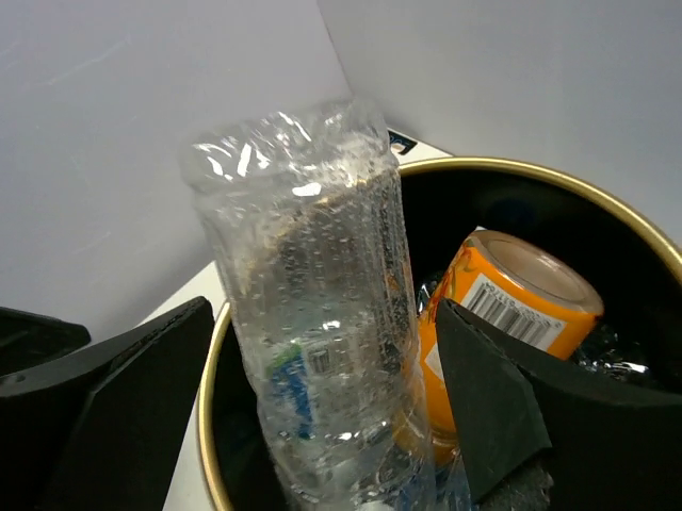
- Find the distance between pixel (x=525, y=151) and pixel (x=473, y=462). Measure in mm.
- It comes to 481 millimeters.
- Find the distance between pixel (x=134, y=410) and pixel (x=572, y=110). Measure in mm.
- It comes to 466 millimeters.
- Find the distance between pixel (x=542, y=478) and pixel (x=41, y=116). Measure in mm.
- It comes to 608 millimeters.
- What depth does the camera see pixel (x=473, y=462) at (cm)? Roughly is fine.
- It's 11 centimeters away.
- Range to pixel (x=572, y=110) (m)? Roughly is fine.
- 0.42 meters or so.
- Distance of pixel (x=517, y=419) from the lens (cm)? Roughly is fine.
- It's about 8 centimeters away.
